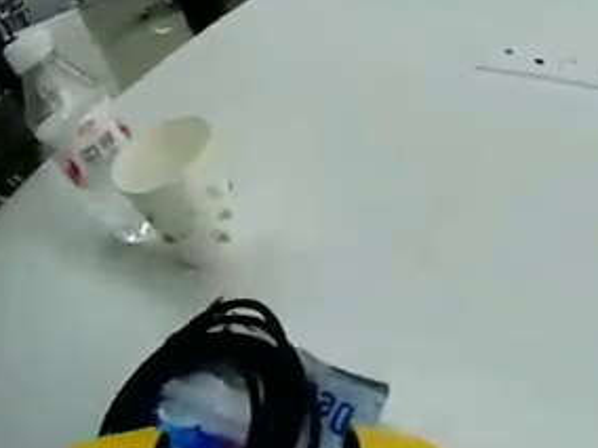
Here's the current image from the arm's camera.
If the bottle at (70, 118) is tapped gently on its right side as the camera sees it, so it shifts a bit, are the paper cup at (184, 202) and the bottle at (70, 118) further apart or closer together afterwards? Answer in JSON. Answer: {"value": "further apart"}
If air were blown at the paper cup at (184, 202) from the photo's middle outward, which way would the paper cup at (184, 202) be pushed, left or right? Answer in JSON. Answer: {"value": "left"}
